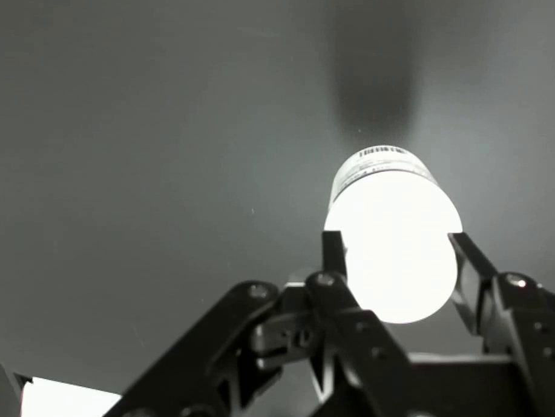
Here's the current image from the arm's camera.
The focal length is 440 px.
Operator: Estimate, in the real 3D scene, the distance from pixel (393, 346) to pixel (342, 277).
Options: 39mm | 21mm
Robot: 39mm
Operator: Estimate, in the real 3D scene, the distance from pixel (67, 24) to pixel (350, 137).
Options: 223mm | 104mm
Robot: 223mm
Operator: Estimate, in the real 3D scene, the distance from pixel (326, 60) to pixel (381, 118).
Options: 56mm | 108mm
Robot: 56mm
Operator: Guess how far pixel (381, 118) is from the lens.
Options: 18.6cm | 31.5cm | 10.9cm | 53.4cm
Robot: 31.5cm
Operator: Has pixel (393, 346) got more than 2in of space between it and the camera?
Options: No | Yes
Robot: Yes
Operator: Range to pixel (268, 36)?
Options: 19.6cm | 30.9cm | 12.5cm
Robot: 30.9cm
